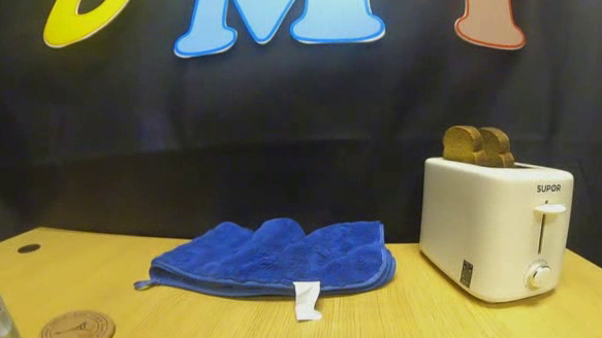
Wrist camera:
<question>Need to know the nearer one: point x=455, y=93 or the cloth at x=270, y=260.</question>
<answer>the cloth at x=270, y=260</answer>
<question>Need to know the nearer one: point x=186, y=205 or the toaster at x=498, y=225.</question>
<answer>the toaster at x=498, y=225</answer>
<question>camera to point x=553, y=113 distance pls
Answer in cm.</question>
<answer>about 47.7 cm</answer>
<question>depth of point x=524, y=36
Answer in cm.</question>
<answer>about 47.3 cm</answer>
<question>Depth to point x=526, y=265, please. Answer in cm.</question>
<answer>about 25.5 cm</answer>
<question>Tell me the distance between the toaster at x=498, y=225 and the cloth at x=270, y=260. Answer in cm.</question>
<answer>about 25.6 cm</answer>
